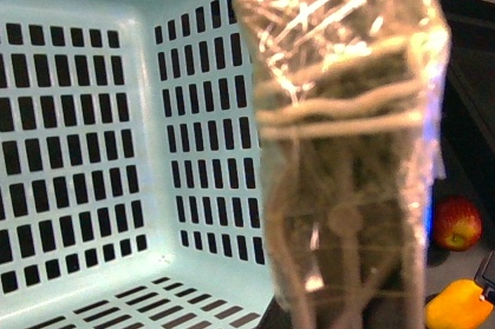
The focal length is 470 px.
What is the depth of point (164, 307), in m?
0.31
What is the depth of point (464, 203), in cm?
76.5
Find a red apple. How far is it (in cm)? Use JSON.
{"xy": [458, 225], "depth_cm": 74.1}
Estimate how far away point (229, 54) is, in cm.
29.7
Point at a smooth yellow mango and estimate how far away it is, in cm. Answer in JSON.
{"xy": [456, 311], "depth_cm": 56.1}
